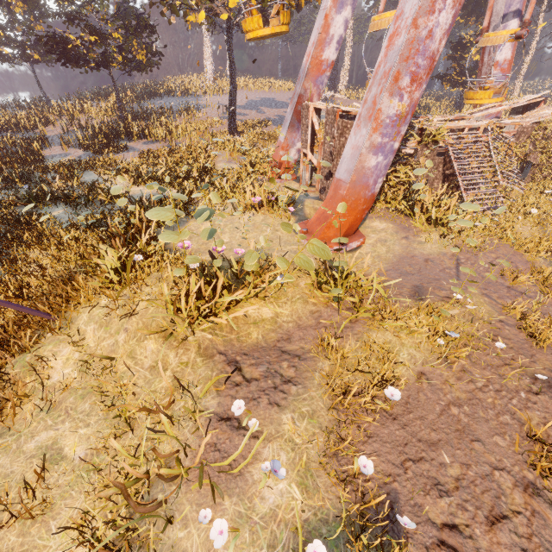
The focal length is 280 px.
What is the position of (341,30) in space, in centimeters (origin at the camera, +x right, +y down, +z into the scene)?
(308, -1161, 1306)

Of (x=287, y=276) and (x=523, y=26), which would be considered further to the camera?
(x=523, y=26)

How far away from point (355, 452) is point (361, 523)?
841mm

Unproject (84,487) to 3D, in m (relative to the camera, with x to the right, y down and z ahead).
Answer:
(-2.86, 3.17, 4.13)

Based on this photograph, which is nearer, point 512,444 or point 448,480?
point 448,480

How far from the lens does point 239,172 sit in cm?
1641

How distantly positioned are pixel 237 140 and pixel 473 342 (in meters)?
20.3

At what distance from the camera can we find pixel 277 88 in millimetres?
45469

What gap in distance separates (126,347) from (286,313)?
384 centimetres

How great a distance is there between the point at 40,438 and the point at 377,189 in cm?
1062

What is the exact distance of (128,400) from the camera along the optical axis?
201 inches

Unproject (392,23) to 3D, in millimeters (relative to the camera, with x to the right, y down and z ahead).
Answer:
(3444, -7434, 8133)

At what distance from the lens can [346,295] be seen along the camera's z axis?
23.8 ft

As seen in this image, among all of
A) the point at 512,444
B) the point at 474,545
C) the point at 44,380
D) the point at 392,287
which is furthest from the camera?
the point at 392,287

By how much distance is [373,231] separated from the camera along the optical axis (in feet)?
36.2

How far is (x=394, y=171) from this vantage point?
12.1 metres

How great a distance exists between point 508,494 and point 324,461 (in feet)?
8.41

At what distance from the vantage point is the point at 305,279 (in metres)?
7.96

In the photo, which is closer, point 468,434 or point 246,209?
point 468,434

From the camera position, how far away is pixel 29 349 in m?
5.96

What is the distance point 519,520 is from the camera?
3645 millimetres

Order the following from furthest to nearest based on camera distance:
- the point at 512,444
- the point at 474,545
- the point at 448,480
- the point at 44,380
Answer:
the point at 44,380
the point at 512,444
the point at 448,480
the point at 474,545

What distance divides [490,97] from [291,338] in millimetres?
14936
